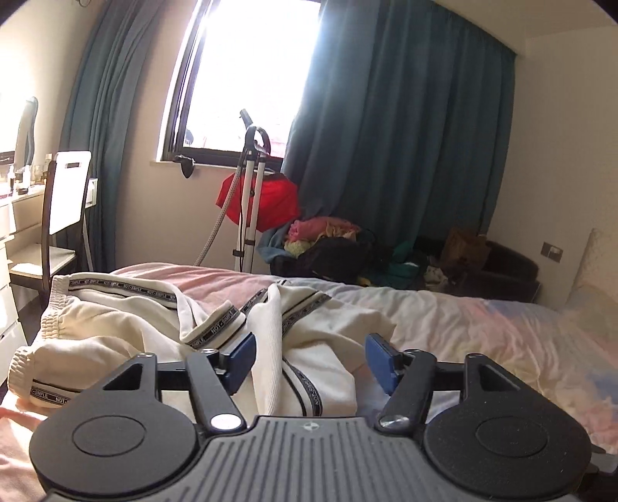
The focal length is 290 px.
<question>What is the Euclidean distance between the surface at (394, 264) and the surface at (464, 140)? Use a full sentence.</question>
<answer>The vector from the surface at (394, 264) to the surface at (464, 140) has a length of 1.12 m.</answer>
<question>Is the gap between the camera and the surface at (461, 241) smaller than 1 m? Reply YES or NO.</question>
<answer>NO</answer>
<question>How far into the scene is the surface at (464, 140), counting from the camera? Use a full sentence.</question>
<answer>The distance from the camera to the surface at (464, 140) comes out to 1.63 m.</answer>
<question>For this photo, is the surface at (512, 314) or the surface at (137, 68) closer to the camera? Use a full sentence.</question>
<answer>In the depth comparison of the surface at (512, 314) and the surface at (137, 68), the closer one is the surface at (512, 314).</answer>
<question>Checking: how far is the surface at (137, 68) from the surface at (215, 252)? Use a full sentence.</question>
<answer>The distance separating the surface at (137, 68) and the surface at (215, 252) is roughly 1.34 m.</answer>
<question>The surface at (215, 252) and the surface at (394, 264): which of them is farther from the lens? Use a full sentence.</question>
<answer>Between the surface at (394, 264) and the surface at (215, 252), the one that lies farther from the camera is the surface at (215, 252).</answer>
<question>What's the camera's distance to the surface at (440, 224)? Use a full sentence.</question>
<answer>The surface at (440, 224) appears at a camera distance of 1.83 m.</answer>
